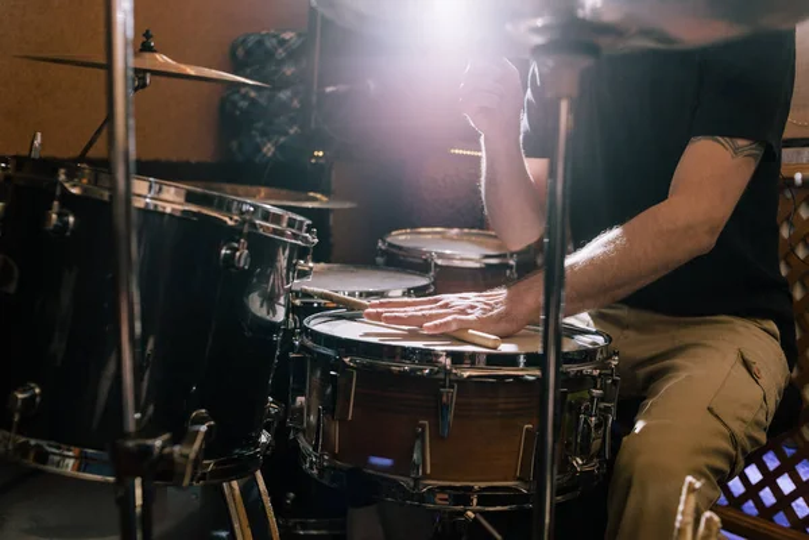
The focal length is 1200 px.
Q1. Actual length of the snare drum at (x=446, y=412), please. I need it in cm. A rough figure will do. Format: JSON
A1. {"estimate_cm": 37}

Q2. How far does the drum shell at (x=415, y=404) lie from the point of view of this shot in cm? A rough figure will do. Format: JSON
A2. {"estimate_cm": 141}

Q3. Depth estimate for the drum hoop at (x=449, y=358), please. I need it in cm. A rough figure will do. Format: JSON
A3. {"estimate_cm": 138}

Q4. Which of these is closer to the viewer: the snare drum at (x=446, y=412) or the plaid cloth at (x=271, y=105)? Format: JSON
A4. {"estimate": "snare drum"}

Q5. The drum hoop at (x=449, y=358): how long in cm? A rough figure will do. Format: JSON
A5. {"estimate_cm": 36}

